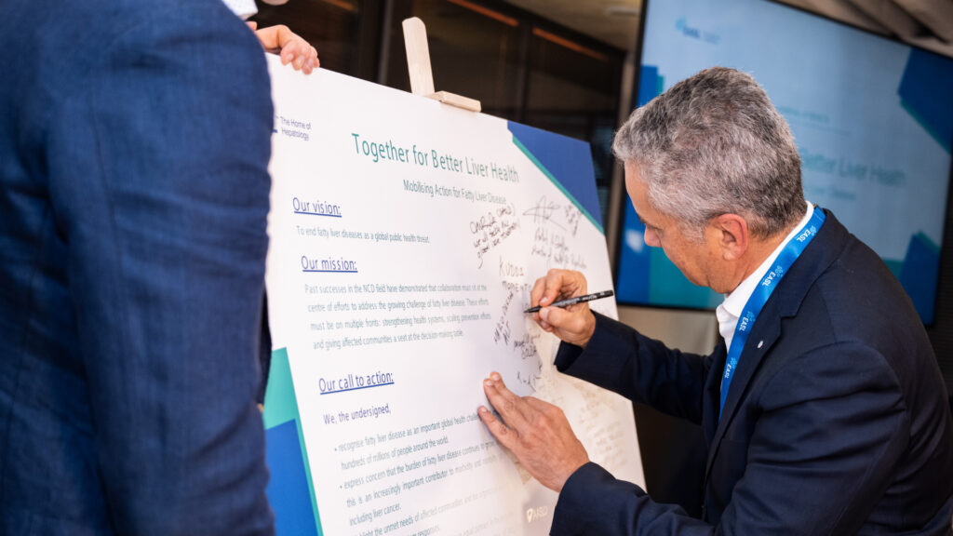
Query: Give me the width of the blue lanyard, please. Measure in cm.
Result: ~2 centimetres
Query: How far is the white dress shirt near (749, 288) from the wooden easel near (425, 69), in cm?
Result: ~47 centimetres
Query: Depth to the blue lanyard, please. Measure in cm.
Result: ~125 centimetres
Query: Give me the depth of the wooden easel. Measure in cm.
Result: ~131 centimetres
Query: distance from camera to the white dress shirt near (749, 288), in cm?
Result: ~129 centimetres
